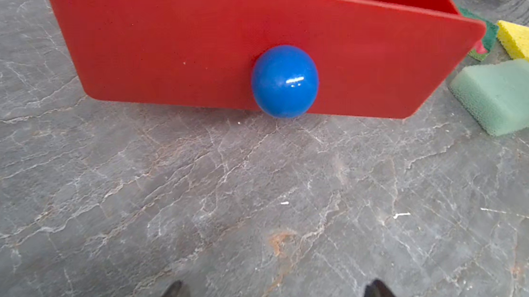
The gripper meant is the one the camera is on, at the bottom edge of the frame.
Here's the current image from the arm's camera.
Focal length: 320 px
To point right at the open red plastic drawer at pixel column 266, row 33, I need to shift 0.4 cm left and 5.4 cm up.
